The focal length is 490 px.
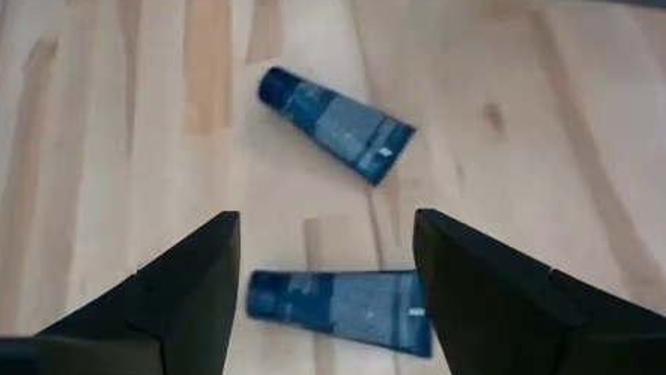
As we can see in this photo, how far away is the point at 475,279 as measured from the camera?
8.2 centimetres

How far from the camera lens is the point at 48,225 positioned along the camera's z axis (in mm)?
362

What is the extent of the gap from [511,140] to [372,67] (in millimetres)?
104

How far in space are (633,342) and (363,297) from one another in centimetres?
22.5

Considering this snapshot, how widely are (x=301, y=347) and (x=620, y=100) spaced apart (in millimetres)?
230

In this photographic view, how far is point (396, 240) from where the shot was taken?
0.295 m

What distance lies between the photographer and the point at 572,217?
27.6 cm

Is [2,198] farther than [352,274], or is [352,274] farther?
[2,198]

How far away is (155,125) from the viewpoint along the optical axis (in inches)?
14.50

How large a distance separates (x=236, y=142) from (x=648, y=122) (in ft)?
0.822

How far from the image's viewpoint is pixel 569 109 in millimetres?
295

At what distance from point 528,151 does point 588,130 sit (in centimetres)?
3.4

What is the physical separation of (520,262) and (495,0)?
0.295 meters

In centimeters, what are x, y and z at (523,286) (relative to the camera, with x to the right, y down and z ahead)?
(2.7, 1.4, 7.3)

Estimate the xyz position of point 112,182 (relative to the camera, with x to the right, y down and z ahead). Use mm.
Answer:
(-169, -3, 361)

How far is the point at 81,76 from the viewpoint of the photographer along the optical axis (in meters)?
0.408

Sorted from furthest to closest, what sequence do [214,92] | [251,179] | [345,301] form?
[214,92]
[251,179]
[345,301]

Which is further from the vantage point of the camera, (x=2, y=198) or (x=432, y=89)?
(x=2, y=198)

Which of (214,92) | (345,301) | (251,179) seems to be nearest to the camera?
(345,301)

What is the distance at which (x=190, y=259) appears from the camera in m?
0.080

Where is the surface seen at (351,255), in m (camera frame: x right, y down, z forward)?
(0.010, 0.040, 0.298)

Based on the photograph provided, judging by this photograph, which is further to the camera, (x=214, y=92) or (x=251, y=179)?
(x=214, y=92)

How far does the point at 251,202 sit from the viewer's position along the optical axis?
1.070 feet
